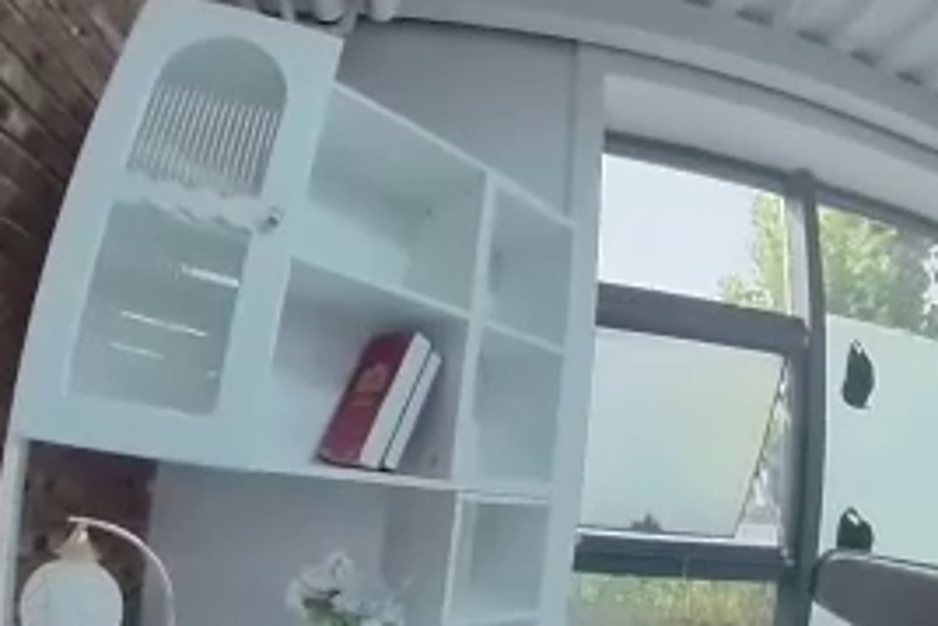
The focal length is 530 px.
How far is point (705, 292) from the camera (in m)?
1.906
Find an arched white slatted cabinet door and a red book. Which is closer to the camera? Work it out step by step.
Arched white slatted cabinet door: pixel (204, 134), depth ≈ 66.5 cm
Red book: pixel (379, 396), depth ≈ 95.4 cm
Comparison: 66.5 < 95.4
Closer to the camera: arched white slatted cabinet door
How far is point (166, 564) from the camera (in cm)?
130.1
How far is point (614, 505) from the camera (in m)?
1.871
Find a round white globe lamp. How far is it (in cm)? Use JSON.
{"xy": [71, 606], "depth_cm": 54.3}
